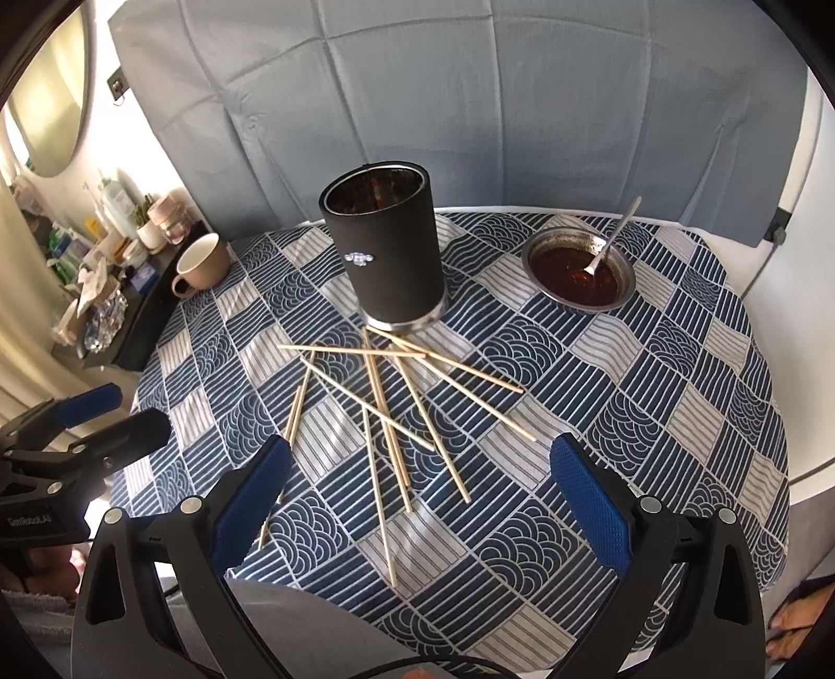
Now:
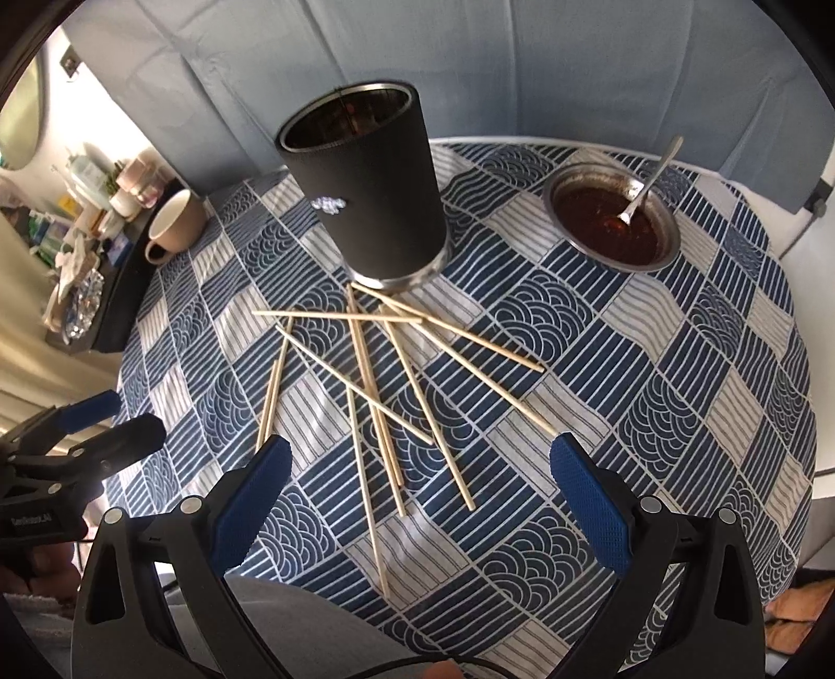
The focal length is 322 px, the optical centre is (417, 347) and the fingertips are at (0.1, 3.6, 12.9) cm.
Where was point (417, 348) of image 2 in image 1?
[420, 377]
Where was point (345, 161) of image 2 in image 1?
[376, 226]
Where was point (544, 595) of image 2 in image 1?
[535, 579]
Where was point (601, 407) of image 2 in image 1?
[571, 418]
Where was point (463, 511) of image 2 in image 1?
[461, 505]
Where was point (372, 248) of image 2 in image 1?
[387, 296]
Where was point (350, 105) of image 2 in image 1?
[374, 179]
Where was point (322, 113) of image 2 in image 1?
[355, 184]
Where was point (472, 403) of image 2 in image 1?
[466, 418]
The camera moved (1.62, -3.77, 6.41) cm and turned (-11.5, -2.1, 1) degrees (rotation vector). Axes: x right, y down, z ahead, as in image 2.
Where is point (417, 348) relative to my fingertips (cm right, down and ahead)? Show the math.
Match in image 1: (420, 377)
Lens distortion: small
Corrected for the turn = (420, 377) rotated by (11.5, 2.1, -1) degrees = (432, 312)
Shift in y = 312 - 348 = -36 px
Pixels from centre = 312 - 347 = -35 px
Depth = (focal length × move down - pixels from centre × move ahead) / shift = (322 × (-3.77) - (-35) × 6.41) / (-36) = (-1213.94 - (-224.35)) / (-36) = -989.59 / (-36) = 27.5 cm
Right of the camera = (x - centre x) × depth / focal length = (417 - 417) × 27.5 / 322 = 0.0 cm
Down from the camera = (y - centre y) × depth / focal length = (348 - 347) × 27.5 / 322 = 0.1 cm
From the fingertips = (right, down, depth) - fingertips = (0.0, 0.1, 27.5) - (0.1, 3.6, 12.9) = (-0.1, -3.5, 14.6) cm
Between the fingers? no
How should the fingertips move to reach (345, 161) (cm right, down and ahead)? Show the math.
Match in image 1: (376, 226)
Lens distortion: too large to triangulate
Depth ≈ 16.9 cm
Right of the camera ≈ -4.3 cm
Down from the camera ≈ -11.3 cm
From the fingertips = (right, down, depth) - fingertips = (-4.3, -11.3, 16.9) - (0.1, 3.6, 12.9) = (-4.4, -14.9, 4.0) cm
Between the fingers? no
